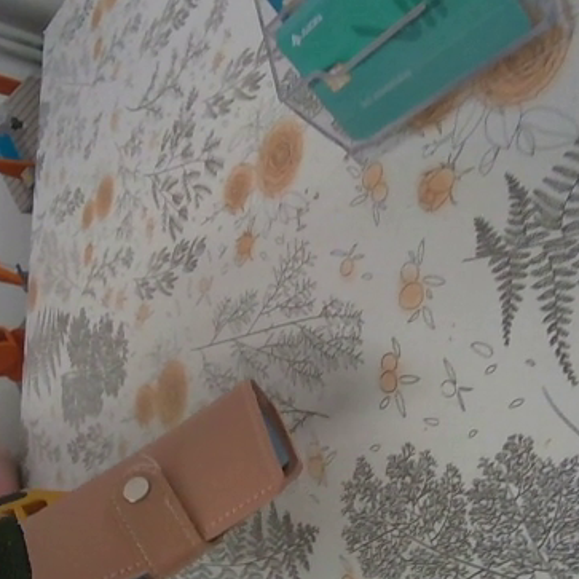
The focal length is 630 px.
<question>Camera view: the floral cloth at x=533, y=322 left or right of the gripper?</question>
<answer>Right</answer>
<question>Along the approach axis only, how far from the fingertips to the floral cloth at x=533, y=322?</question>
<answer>12.1 cm</answer>
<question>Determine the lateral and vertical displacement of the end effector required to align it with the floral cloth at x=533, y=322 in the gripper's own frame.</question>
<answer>Right: 7.5 cm, down: 2.5 cm</answer>
